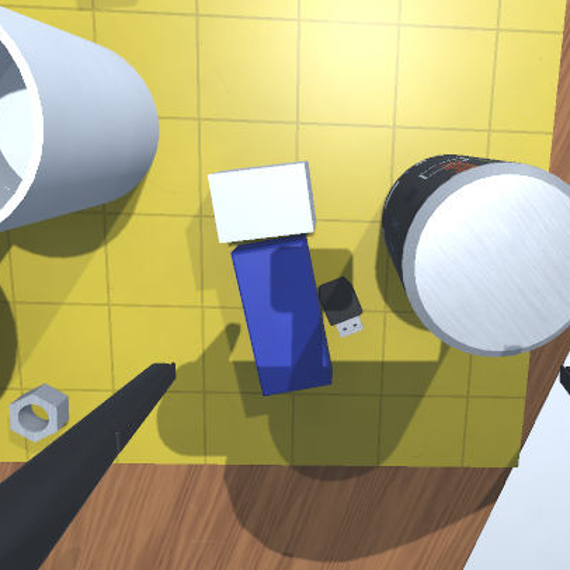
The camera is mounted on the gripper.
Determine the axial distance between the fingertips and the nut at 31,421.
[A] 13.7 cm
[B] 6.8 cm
A
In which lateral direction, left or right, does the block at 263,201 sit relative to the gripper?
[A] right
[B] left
B
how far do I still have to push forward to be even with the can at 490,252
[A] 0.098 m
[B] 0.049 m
B
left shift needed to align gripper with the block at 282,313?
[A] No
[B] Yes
B
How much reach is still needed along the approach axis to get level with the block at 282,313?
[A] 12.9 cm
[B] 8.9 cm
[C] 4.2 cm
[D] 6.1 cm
A
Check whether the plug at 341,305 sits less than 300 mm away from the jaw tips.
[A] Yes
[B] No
A
